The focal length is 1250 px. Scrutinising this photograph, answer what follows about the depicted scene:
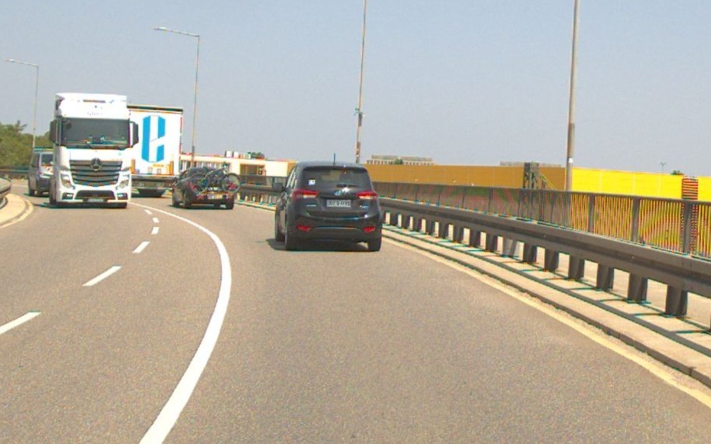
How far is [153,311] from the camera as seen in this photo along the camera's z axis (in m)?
13.1

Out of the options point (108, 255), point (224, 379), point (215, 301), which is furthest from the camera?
point (108, 255)

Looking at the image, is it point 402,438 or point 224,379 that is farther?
point 224,379

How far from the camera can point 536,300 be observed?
567 inches

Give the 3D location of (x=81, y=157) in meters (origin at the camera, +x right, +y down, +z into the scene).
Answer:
(-9.43, -2.12, 43.61)

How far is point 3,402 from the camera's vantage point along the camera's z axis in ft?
26.5

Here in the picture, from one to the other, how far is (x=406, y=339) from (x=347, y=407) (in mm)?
3233

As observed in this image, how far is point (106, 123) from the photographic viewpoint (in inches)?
1807

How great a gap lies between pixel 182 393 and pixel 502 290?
775 centimetres

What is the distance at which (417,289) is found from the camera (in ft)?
50.9

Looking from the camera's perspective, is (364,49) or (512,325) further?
(364,49)

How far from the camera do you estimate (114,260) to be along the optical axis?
19.3 metres

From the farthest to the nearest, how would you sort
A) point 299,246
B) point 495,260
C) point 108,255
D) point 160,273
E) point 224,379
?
point 299,246
point 108,255
point 495,260
point 160,273
point 224,379

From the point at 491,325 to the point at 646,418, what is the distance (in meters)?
4.44

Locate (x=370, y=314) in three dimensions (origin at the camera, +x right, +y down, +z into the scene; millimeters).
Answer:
(153, 895, 12806)

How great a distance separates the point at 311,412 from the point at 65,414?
1482 mm

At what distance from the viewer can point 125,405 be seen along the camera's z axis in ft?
26.4

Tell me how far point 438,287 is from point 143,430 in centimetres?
890

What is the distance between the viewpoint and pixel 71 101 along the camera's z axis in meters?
44.0

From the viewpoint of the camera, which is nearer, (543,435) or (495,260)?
(543,435)

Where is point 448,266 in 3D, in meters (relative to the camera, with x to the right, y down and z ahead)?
(1.39, 0.64, 18.73)

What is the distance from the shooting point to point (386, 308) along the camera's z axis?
13.4 meters

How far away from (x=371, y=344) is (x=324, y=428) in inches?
138
